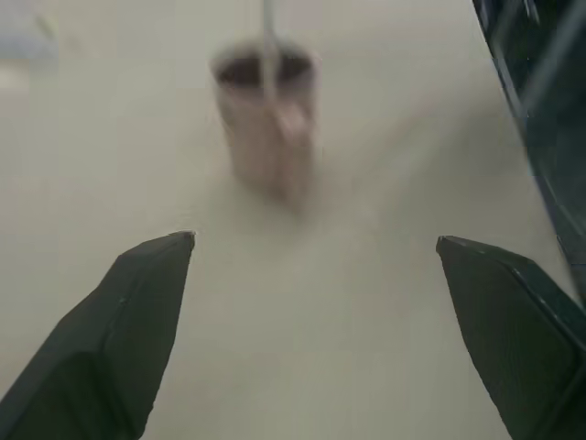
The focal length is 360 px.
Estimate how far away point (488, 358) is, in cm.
7.8
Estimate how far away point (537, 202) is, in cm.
29.1
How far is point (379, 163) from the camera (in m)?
0.325
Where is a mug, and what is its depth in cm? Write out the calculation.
Position in the image: (266, 119)
Endpoints: (223, 124), (313, 124)
Size in the image = 313 − 223 = 90 px
True size ≈ 7.0 cm
Depth = focal length × true size ÷ size in the image = 360 × 7.0 ÷ 90 = 28.0 cm
